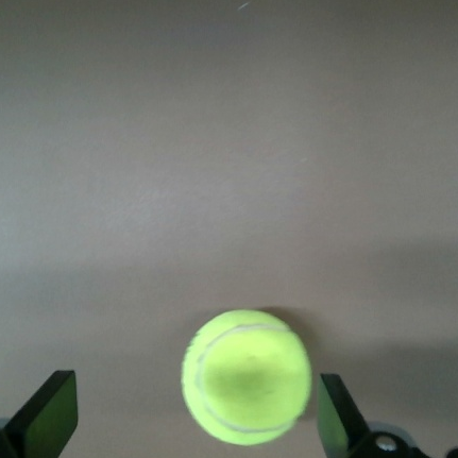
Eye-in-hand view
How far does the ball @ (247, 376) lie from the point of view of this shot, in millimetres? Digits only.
206
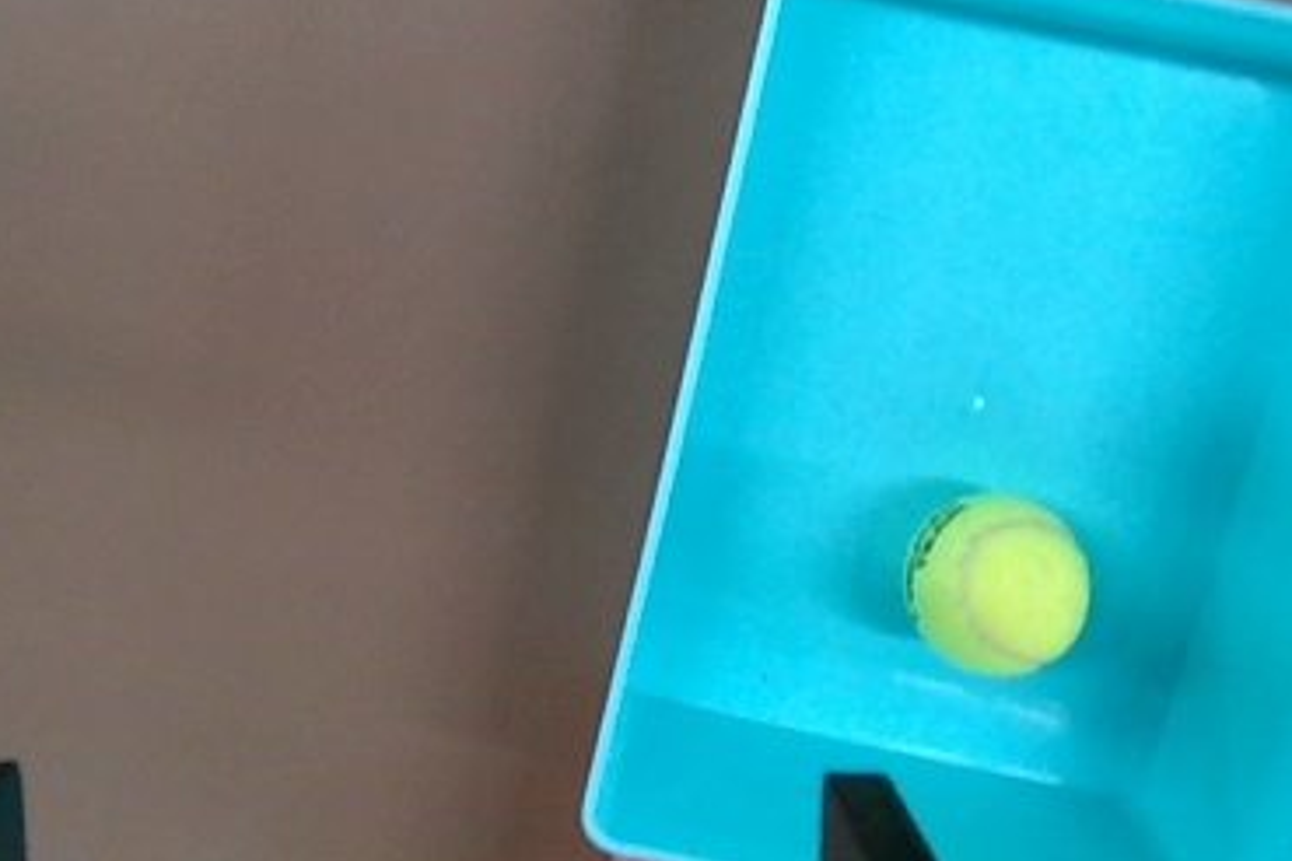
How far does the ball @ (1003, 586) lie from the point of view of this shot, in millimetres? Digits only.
480
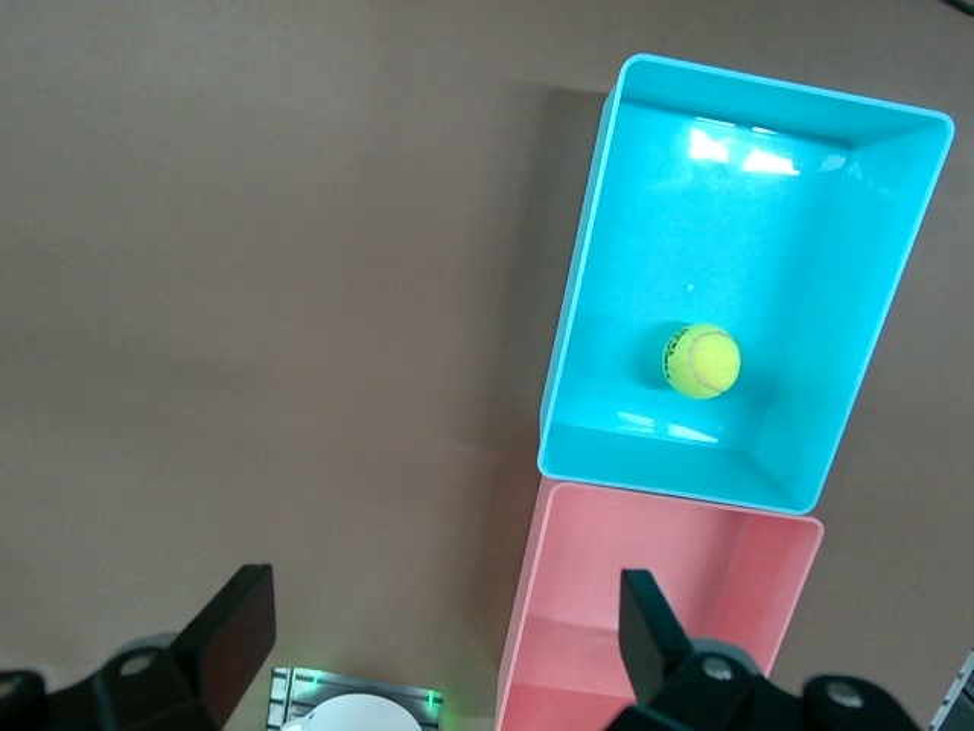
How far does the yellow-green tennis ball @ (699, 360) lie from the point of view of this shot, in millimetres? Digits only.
497
